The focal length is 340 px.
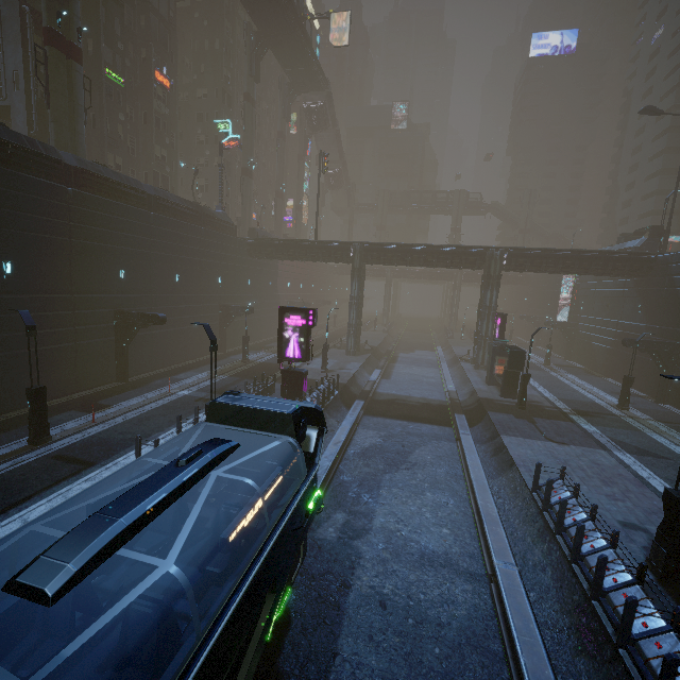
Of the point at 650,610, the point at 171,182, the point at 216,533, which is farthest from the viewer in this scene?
the point at 171,182

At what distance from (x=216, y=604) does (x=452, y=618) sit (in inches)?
302

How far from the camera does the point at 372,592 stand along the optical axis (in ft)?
31.6

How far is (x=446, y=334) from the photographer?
6031 cm

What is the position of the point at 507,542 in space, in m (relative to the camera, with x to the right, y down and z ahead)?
(5.38, 6.51, 10.94)

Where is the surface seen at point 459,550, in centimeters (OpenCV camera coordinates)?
(402, 709, 1143)

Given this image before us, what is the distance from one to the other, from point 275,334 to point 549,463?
128ft

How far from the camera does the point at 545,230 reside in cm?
7294

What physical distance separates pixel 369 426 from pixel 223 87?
169ft

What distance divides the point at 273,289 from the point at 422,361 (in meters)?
22.2

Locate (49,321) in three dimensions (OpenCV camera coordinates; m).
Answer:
(-15.96, -1.02, 18.67)

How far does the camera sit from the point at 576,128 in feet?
261

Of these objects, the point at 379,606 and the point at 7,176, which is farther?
the point at 7,176

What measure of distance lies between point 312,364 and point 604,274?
28.1m

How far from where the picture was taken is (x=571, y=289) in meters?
46.4

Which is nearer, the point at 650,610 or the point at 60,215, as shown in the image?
the point at 650,610

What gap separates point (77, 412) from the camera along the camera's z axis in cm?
1784

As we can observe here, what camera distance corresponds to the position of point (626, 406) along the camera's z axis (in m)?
24.3

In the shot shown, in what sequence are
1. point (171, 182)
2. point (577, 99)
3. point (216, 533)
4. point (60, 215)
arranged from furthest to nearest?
point (577, 99) → point (171, 182) → point (60, 215) → point (216, 533)

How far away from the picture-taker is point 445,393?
29.1 m

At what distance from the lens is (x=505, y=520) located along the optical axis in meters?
13.0

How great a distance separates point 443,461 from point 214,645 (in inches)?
605

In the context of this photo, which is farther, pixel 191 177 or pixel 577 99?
pixel 577 99
